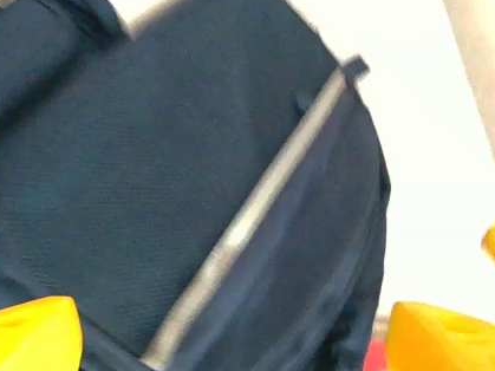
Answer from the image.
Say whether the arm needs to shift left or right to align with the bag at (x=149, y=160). Left
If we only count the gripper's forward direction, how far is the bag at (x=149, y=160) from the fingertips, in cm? 12.5 centimeters
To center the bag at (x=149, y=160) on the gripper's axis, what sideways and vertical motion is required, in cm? Left 4.1 centimeters / down 2.7 centimeters
